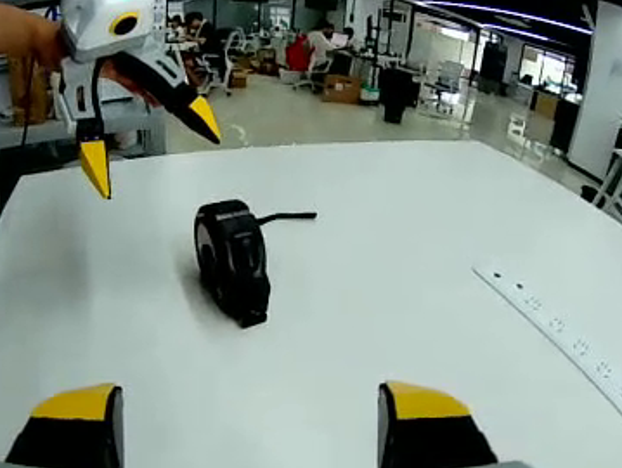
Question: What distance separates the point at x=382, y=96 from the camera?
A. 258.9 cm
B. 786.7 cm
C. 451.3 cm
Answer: C.

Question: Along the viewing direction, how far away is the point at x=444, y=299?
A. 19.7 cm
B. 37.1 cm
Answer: B.

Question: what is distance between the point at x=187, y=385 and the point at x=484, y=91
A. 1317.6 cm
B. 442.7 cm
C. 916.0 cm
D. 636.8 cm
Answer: D.

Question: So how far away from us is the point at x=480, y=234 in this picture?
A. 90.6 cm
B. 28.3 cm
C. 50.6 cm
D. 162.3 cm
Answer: C.

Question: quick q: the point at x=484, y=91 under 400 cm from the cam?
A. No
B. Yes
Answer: A.

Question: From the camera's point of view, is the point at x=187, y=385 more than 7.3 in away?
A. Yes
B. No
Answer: A.

